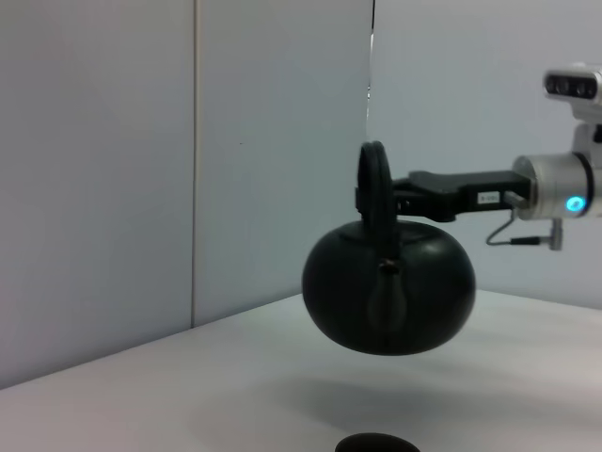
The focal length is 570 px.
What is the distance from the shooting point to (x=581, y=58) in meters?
0.75

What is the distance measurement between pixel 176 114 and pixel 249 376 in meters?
0.27

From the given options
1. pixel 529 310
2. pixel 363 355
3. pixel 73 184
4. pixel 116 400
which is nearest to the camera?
pixel 116 400

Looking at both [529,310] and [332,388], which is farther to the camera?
[529,310]

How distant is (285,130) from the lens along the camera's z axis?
2.414ft

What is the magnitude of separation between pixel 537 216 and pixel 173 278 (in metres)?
0.36

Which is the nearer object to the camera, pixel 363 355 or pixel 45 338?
pixel 45 338

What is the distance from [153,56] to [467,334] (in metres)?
0.44

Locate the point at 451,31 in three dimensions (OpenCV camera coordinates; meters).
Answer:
(0.225, -0.284, 0.833)

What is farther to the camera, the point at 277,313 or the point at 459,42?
the point at 459,42

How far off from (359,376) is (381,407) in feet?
0.20

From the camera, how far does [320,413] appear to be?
436 millimetres

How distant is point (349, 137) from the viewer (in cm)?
87.2

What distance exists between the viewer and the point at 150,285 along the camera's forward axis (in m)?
0.58

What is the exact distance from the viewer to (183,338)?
23.65 inches

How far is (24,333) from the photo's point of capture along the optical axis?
480mm

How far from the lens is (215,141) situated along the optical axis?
2.078ft

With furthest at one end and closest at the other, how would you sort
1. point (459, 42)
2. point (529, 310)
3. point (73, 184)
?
point (459, 42) → point (529, 310) → point (73, 184)

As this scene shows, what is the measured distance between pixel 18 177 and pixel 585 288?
2.286ft

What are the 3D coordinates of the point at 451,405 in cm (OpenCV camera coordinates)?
(12.3, 14.0, 45.6)

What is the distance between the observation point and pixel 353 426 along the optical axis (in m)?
0.42

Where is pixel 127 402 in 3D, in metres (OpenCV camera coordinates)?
(-0.130, 0.135, 0.448)

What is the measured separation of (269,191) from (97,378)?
31.8 centimetres
